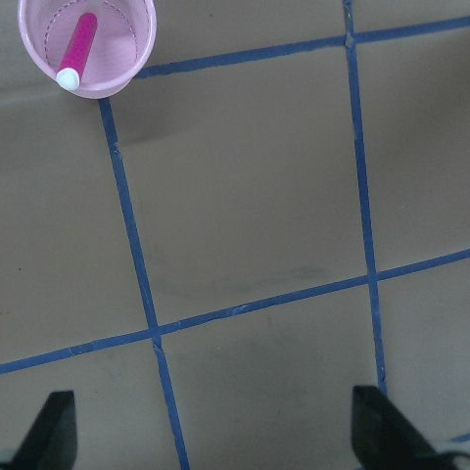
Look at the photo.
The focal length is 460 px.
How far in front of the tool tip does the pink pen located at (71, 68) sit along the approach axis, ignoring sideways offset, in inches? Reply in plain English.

In the gripper's forward direction, the gap from the tips to the pink pen located at (71, 68) measures 5.9in.

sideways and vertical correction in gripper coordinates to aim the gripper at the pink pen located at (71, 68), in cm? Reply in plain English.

To center the pink pen located at (71, 68) on the tool axis, the gripper moves 8.0cm left and 15.0cm up.

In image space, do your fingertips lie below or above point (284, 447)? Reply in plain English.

In the picture, the fingertips are above point (284, 447).

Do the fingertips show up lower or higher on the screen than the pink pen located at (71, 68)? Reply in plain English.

In the picture, the fingertips appear lower than the pink pen located at (71, 68).

